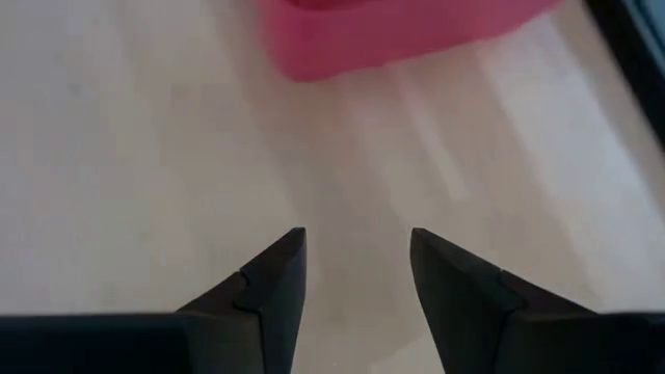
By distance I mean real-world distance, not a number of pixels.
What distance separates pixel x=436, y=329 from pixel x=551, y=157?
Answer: 16.4 cm
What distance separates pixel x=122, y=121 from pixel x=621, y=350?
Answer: 18.6 cm
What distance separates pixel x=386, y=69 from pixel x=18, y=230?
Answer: 19.2 cm
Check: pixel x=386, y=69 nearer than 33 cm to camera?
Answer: Yep
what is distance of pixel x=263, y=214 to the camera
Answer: 16.4 cm
